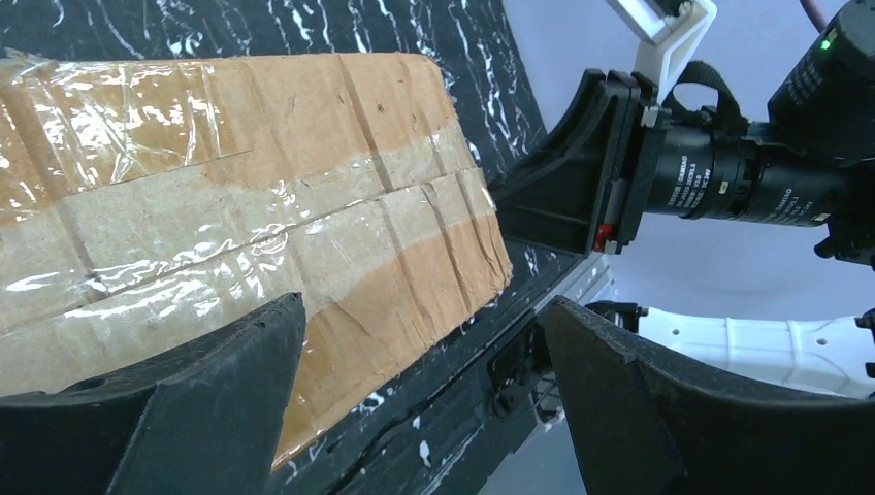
Input: How far away is the box at (226,183) from the hand's fingertips?
(a) 4.7 centimetres (b) 7.6 centimetres
Output: b
